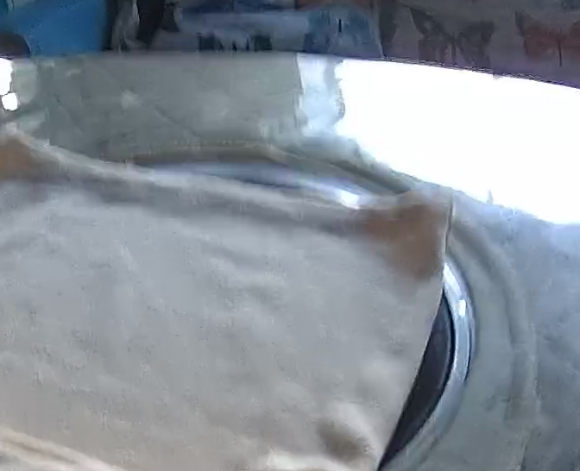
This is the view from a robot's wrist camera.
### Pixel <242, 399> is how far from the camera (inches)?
about 8.8 in

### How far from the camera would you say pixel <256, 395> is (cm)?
about 22.7 cm

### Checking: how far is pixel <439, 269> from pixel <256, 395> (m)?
about 0.106 m

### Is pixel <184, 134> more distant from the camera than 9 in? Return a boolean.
true

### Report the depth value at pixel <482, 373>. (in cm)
about 23.6 cm

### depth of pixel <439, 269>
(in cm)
about 28.3 cm

